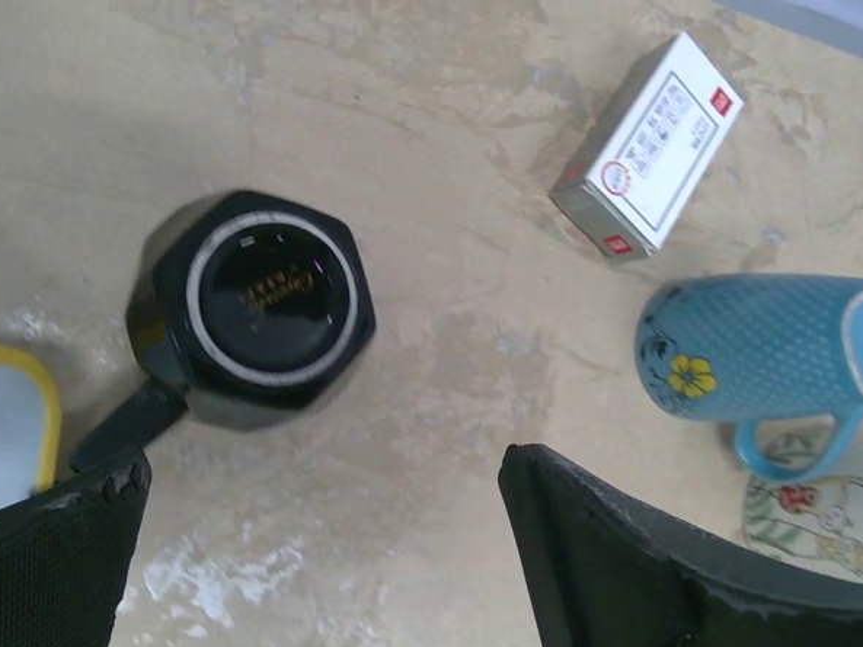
Where would you grab the blue dotted mug, its left or right side, to pull it in toward the middle of the image?
Answer: left
Seen from the wrist camera, should the robot steer its gripper right or left to retreat from the blue dotted mug?
Answer: left
